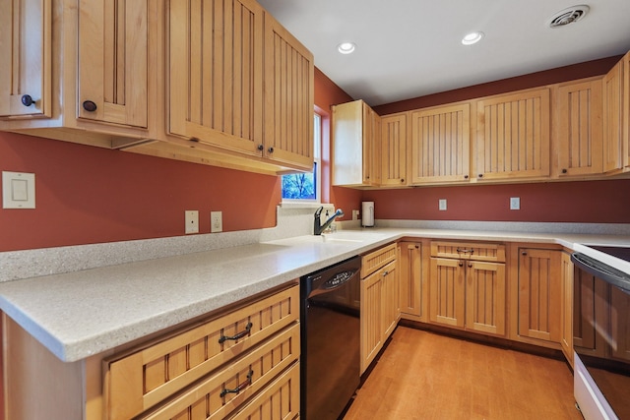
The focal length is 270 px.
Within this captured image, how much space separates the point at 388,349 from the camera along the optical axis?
223cm

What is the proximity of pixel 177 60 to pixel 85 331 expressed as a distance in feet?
3.00

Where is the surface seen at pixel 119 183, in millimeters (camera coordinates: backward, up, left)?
(-1135, 110, 811)

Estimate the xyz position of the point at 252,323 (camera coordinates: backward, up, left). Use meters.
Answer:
(-0.88, -0.37, 0.20)

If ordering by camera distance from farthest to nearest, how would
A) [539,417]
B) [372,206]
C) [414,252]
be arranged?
[372,206]
[414,252]
[539,417]

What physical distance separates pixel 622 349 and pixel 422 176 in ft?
6.44

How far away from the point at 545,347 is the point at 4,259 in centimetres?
319

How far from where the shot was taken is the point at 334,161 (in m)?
2.78

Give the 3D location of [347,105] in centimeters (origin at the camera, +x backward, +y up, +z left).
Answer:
(-271, 104, -33)

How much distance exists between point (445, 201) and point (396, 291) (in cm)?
127

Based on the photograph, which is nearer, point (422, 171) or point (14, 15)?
point (14, 15)

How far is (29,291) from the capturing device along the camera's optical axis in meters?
0.77

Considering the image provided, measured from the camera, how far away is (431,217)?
312 cm

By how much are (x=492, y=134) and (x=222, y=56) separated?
2.45 meters

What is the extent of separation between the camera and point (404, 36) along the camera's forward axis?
202cm

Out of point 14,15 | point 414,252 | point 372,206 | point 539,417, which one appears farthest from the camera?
point 372,206

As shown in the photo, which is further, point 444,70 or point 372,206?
point 372,206

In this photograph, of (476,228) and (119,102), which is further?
(476,228)

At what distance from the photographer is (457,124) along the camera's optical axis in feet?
8.74

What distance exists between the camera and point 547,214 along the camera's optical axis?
8.45 feet

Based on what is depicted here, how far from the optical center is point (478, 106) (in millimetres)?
2574

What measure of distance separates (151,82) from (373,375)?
6.83ft

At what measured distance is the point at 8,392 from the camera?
0.85 meters
